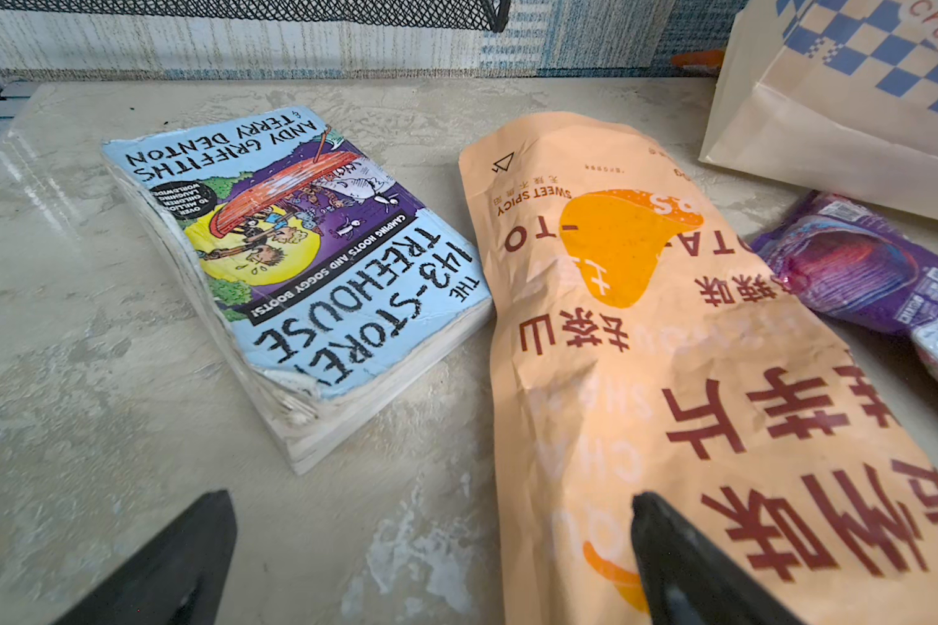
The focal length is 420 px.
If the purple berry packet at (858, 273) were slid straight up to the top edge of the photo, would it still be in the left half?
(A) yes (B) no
(B)
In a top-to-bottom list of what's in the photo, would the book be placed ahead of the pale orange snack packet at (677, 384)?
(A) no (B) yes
(B)
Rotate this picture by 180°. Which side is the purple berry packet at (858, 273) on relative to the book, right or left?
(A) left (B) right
(A)
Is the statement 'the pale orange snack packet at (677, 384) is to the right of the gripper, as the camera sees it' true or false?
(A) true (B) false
(A)
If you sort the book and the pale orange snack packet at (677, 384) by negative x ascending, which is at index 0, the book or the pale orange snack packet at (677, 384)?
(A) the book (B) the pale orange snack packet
(B)
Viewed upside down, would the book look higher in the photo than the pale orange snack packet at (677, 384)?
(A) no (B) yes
(A)
